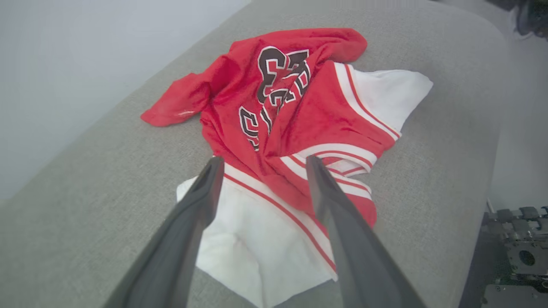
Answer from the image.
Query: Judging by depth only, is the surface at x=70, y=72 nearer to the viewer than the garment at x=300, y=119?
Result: No
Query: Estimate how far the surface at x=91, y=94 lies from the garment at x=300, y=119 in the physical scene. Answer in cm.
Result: My estimate is 46.6 cm.
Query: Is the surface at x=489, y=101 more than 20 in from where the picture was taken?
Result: No
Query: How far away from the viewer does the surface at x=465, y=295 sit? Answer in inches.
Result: 6.8 in.
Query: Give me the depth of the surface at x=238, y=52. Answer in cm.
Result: 25.6 cm or so.
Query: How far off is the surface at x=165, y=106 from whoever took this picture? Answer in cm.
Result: About 27.1 cm.
